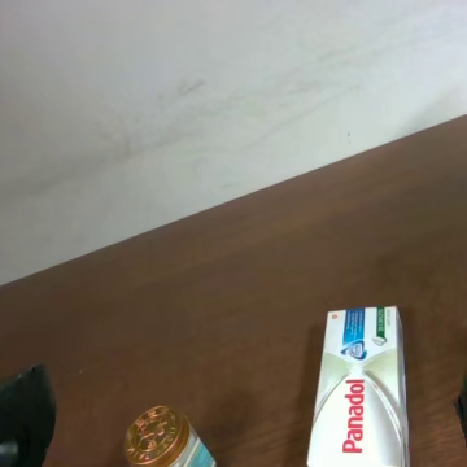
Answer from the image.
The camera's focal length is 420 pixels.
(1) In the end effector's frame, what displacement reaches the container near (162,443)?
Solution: Left: 5.2 centimetres, down: 13.1 centimetres, forward: 8.5 centimetres
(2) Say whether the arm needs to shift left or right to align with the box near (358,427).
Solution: Right
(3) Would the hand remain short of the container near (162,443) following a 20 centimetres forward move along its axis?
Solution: No
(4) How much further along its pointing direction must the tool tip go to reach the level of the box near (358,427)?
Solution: 9.2 centimetres
